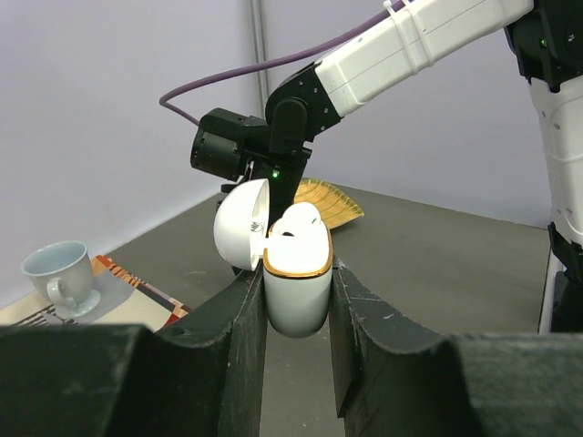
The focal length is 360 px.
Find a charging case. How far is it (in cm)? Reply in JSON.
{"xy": [294, 249], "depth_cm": 11.4}
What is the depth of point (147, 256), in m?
0.676
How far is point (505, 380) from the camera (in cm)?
3.0
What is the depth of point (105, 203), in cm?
70.0
